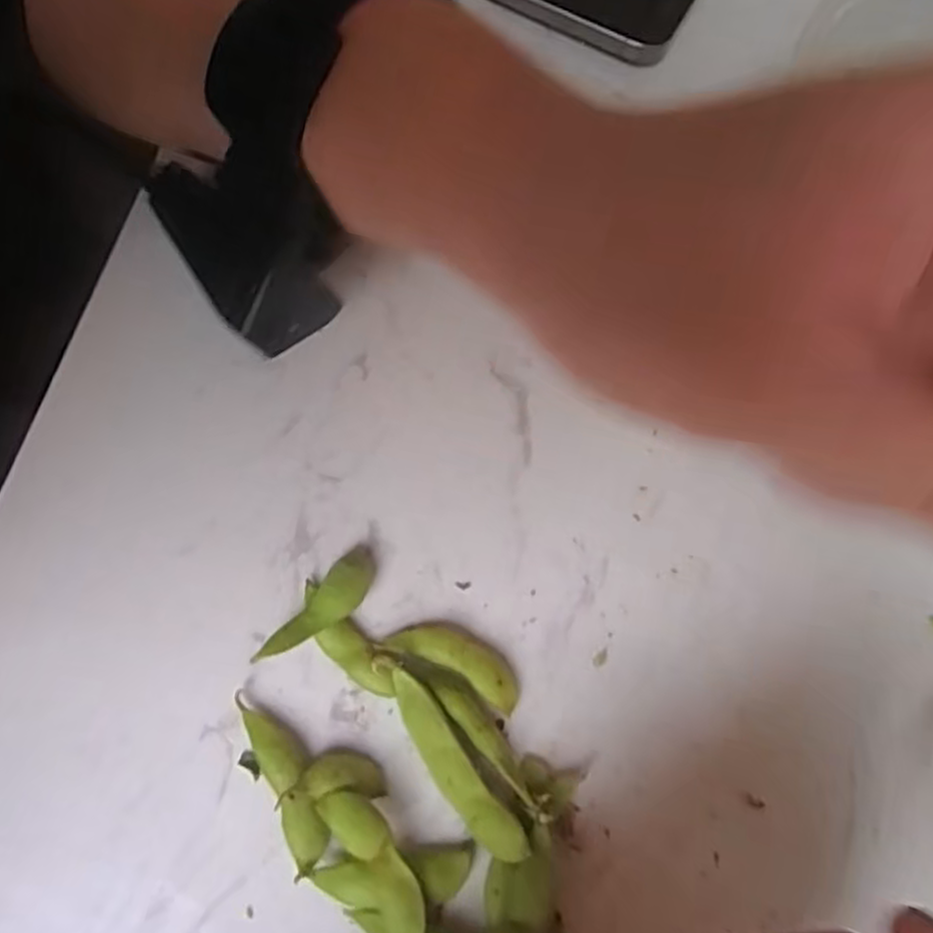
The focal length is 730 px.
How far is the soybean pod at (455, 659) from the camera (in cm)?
21.7
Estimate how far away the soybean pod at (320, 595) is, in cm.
21.7
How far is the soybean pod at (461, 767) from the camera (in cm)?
20.2
